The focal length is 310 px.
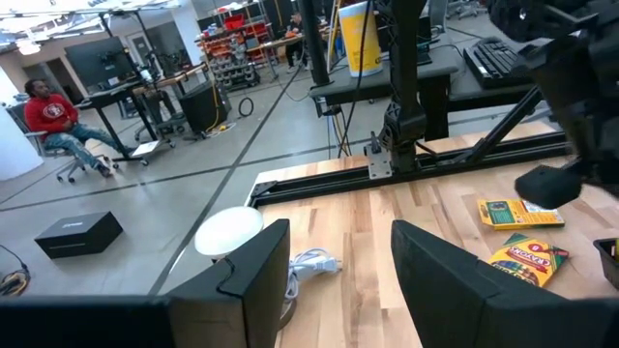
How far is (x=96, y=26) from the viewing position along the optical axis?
455.9 centimetres

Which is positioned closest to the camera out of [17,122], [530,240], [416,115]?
[530,240]

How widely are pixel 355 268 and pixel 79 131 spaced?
4323 millimetres

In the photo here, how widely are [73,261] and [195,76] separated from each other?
361.2cm

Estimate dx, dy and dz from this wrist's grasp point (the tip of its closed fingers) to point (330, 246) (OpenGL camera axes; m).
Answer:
(0.023, -0.110, -0.470)

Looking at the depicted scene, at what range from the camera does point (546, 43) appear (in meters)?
0.314

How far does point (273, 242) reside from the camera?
0.086 m

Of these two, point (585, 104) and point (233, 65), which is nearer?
point (585, 104)

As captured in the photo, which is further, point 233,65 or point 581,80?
point 233,65

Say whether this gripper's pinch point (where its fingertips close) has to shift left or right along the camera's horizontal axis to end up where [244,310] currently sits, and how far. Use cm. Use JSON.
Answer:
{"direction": "left", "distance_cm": 2.3}

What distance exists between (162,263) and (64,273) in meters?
0.887

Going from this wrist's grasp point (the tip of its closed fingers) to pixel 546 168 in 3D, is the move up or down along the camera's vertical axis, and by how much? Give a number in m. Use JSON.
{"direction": "up", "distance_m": 0.028}

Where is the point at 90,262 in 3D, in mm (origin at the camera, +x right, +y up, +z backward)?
(-1703, -656, -2381)

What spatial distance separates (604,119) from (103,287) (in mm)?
2566

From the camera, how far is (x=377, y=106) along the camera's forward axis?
3.566 meters

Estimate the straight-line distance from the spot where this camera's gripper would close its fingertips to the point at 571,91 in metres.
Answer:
0.328

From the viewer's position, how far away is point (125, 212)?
2.965 meters

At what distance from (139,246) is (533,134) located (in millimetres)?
2561

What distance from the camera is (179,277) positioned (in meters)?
1.932

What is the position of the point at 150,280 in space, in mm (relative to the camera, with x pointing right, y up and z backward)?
(-1041, -668, -2001)

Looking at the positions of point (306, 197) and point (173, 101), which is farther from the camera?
point (173, 101)

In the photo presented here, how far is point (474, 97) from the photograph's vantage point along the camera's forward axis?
2.898 feet

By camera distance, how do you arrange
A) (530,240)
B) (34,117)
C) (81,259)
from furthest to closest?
(34,117)
(81,259)
(530,240)

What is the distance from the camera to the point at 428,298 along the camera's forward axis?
0.079 metres

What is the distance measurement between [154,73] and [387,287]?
4.623 meters

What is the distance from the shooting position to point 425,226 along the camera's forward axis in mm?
562

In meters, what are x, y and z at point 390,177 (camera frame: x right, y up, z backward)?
(0.175, -0.001, -0.704)
